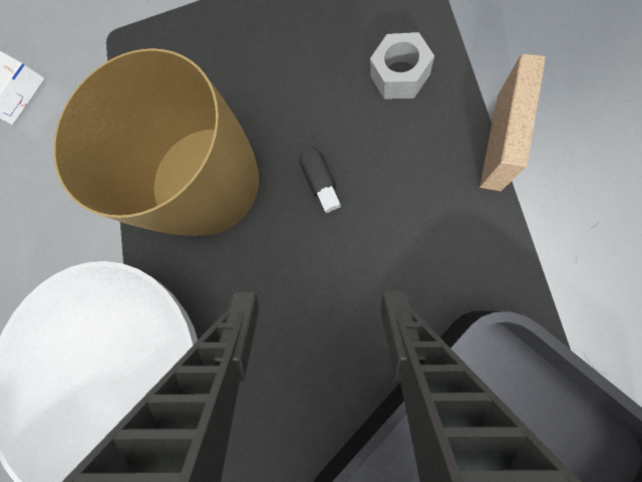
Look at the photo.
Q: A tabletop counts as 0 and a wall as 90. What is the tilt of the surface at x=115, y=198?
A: 86°.
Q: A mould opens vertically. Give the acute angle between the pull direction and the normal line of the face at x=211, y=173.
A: 90°.
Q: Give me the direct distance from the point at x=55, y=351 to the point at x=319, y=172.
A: 229 mm.
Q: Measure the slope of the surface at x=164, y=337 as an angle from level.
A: 4°.
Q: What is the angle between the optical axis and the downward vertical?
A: 14°.
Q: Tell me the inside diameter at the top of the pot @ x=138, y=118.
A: 97 mm.
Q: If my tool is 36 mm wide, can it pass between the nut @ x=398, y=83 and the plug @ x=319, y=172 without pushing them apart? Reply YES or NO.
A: YES.
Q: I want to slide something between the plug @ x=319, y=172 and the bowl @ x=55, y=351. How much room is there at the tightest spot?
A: 113 mm.
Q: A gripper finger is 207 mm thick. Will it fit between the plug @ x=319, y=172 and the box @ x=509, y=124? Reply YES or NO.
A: NO.
